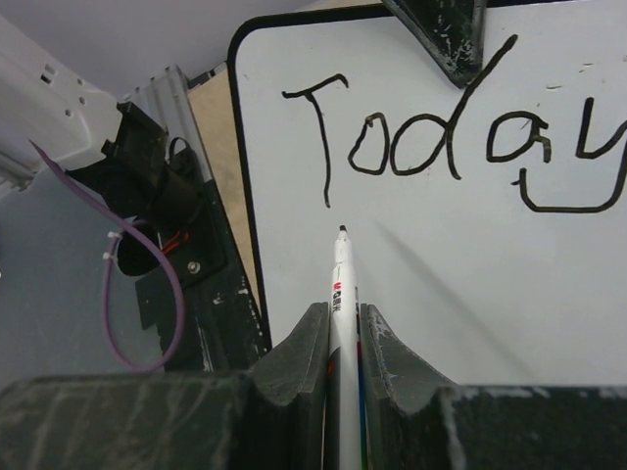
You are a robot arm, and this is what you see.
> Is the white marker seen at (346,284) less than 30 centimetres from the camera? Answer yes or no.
yes
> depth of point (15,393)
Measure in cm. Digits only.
3.6
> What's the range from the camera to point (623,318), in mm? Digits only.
177
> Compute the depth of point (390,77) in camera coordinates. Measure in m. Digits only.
0.198
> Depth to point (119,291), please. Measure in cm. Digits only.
52.8
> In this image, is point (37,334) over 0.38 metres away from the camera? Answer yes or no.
yes
